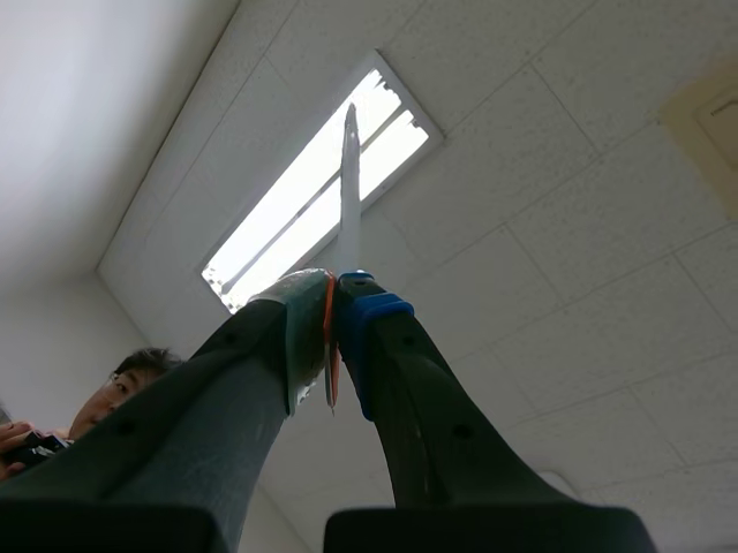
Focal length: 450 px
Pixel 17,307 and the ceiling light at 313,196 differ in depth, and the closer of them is the ceiling light at 313,196.
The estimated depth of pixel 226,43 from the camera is 1.5 m.
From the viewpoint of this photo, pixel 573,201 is 1.2 m away.
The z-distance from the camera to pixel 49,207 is 1.6 m.
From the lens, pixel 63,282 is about 2.1 m away.
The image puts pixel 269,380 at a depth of 0.1 m.
